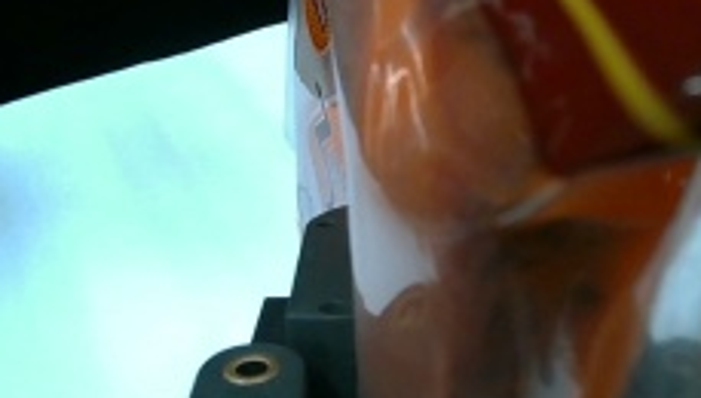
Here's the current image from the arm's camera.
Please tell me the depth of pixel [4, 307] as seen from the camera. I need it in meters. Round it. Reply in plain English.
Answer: The z-distance from the camera to pixel [4, 307] is 0.39 m.
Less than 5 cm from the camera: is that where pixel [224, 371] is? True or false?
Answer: False
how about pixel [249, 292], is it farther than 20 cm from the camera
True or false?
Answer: True
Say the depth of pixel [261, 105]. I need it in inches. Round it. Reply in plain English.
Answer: From the viewpoint of this photo, pixel [261, 105] is 21 in away.
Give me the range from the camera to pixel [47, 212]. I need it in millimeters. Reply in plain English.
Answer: Relative to the camera, pixel [47, 212] sits at a depth of 448 mm.
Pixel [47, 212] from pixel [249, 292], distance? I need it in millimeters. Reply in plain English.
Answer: Straight-line distance, pixel [47, 212] to pixel [249, 292]: 164 mm.
